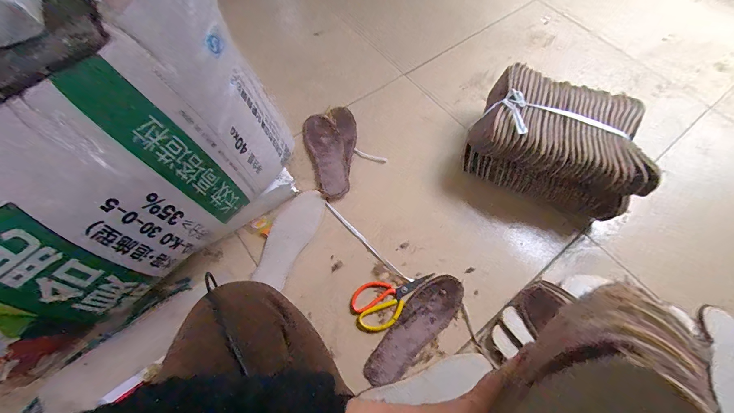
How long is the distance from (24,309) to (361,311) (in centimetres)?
45.9

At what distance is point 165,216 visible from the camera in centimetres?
42.1

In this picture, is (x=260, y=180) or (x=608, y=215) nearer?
(x=260, y=180)

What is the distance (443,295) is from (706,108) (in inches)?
36.58

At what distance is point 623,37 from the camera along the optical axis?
99.5 centimetres

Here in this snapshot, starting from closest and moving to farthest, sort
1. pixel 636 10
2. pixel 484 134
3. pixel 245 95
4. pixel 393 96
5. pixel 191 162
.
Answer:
pixel 191 162 → pixel 245 95 → pixel 484 134 → pixel 393 96 → pixel 636 10

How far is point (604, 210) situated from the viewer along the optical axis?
657 mm

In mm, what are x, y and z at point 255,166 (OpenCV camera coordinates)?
(-188, -67, 537)

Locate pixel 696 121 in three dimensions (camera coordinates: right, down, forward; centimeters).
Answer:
(87.7, -22.5, 84.4)

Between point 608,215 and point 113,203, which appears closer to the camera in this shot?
point 113,203

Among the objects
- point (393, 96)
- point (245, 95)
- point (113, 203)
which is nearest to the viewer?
point (113, 203)

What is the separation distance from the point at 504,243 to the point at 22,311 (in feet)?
2.472

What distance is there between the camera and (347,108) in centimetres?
82.6

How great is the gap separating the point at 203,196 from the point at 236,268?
0.854 ft

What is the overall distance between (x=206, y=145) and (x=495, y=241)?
57.5 cm

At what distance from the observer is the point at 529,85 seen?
26.72 inches

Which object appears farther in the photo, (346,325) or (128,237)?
(346,325)

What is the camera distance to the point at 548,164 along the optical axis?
2.001 feet

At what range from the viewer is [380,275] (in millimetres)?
640

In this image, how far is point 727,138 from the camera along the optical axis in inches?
32.29

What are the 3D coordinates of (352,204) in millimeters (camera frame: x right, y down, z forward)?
(-32, -4, 705)

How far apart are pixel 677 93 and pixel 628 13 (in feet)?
1.109

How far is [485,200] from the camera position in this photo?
2.381ft
